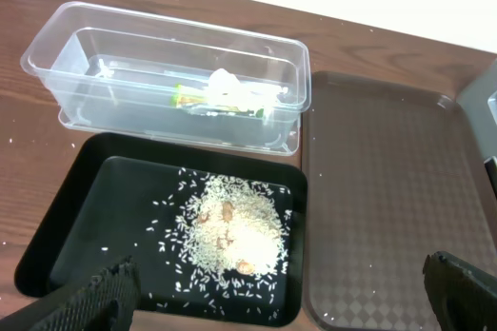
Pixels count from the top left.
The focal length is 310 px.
With respect to the fingers, the black tray at x=127, y=173 is located on the left.
To be level with the black tray at x=127, y=173, the gripper must still advance 27.0 cm.
